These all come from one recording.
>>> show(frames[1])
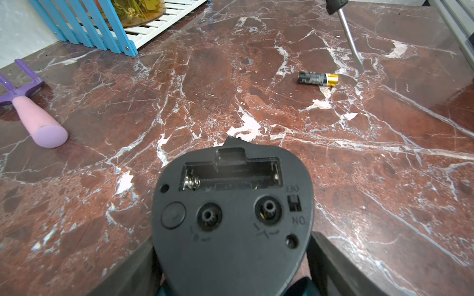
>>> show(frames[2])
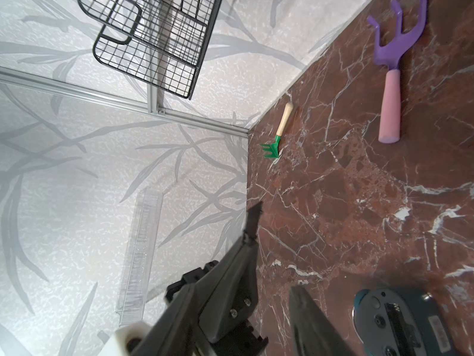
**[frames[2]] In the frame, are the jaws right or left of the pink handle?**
Left.

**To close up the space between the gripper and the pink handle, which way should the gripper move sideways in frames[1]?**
Left.

